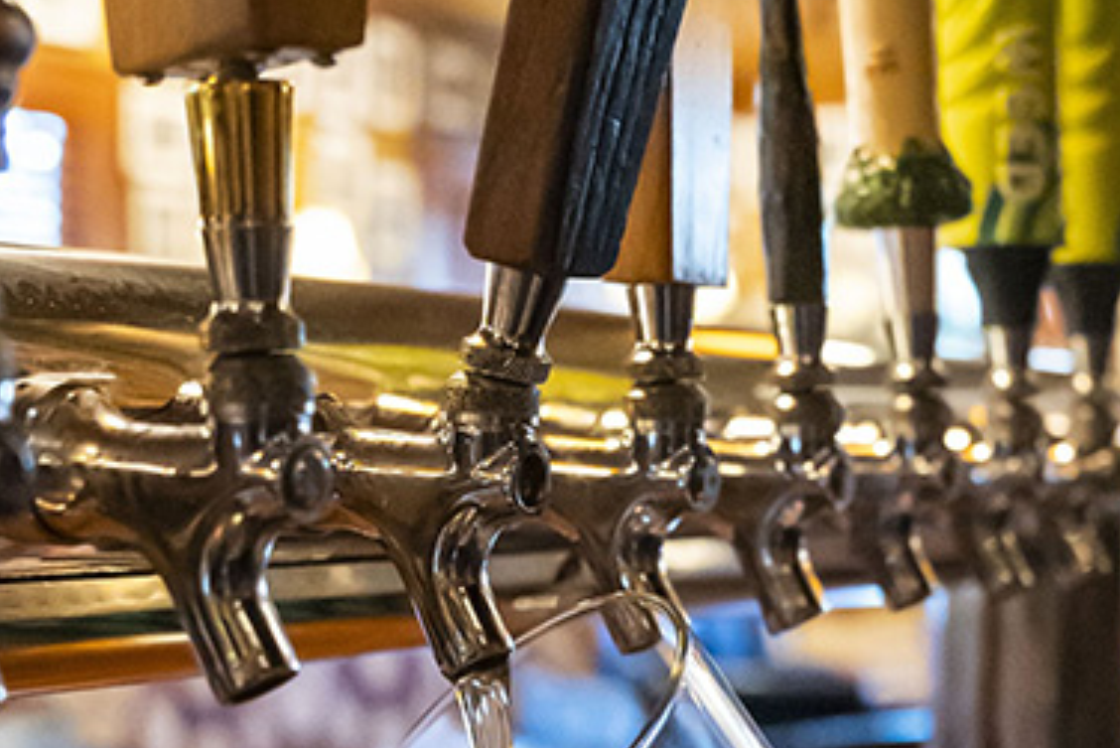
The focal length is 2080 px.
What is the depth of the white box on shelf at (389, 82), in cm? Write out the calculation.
Opposite edges: (393, 18), (392, 134)
True span ≈ 32.2 cm
Apparent span = sqrt((393 - 392)^2 + (134 - 18)^2) = 116 px
Distance = focal length * true span / apparent span = 2080 * 32.2 / 116 = 577.4 cm
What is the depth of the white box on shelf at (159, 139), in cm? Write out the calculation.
Opposite edges: (165, 80), (165, 186)
True span ≈ 22.8 cm
Apparent span = 186 - 80 = 106 px
Distance = focal length * true span / apparent span = 2080 * 22.8 / 106 = 447.4 cm
